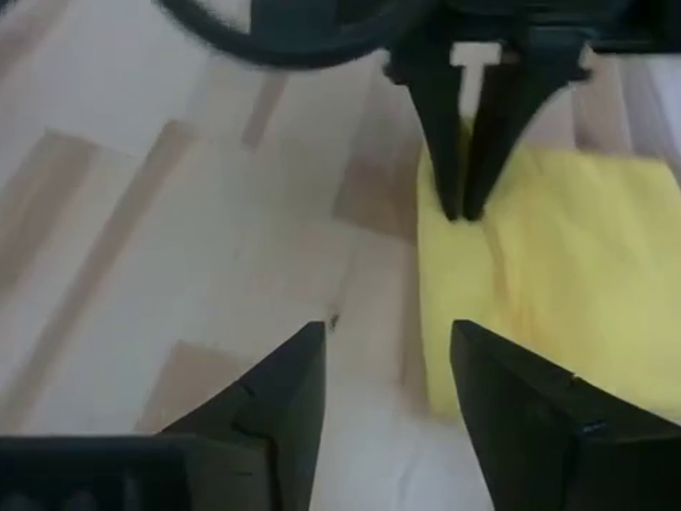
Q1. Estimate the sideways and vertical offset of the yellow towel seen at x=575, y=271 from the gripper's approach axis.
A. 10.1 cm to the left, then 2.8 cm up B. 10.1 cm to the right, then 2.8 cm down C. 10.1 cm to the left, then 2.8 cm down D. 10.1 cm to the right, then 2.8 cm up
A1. B

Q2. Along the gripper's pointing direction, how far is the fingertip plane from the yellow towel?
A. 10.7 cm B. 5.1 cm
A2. A

